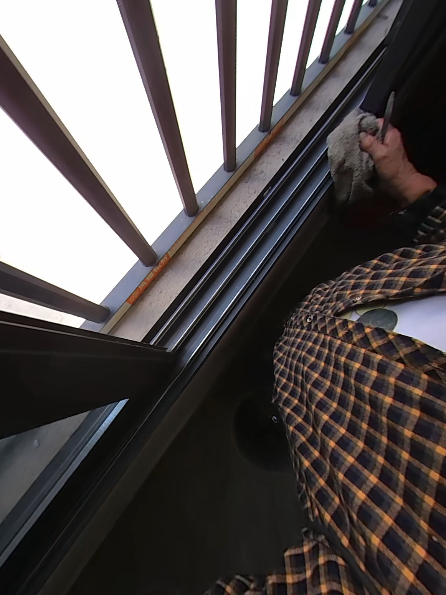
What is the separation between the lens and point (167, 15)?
405mm

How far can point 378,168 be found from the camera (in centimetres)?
40.8

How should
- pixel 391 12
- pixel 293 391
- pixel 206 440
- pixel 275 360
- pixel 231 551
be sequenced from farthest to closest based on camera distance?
pixel 206 440, pixel 231 551, pixel 391 12, pixel 275 360, pixel 293 391

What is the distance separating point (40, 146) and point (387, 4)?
3.368 feet

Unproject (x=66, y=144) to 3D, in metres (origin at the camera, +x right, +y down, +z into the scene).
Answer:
(-0.137, -0.134, 0.200)

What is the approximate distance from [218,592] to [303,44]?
3.091 ft

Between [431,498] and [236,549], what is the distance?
1231 mm

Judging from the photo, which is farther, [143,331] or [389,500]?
[143,331]

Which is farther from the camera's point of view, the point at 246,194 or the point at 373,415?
the point at 246,194

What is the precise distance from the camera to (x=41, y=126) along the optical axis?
0.18m

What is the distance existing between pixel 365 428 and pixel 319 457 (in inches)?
2.74

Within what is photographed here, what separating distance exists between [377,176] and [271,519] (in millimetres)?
1339

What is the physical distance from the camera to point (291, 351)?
0.35m

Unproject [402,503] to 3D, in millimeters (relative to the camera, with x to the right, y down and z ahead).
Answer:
(125, 144, 159)

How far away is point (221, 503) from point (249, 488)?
0.14 metres

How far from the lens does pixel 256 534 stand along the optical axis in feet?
3.22

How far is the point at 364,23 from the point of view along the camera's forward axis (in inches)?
24.47

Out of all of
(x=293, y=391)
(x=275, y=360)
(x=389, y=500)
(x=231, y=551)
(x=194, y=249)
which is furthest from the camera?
(x=231, y=551)

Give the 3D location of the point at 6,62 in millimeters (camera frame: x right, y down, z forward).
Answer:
(-137, -149, 145)

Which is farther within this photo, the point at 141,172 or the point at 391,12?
the point at 391,12

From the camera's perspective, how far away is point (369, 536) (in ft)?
0.51

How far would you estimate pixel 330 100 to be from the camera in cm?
56.4

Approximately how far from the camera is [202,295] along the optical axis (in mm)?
410
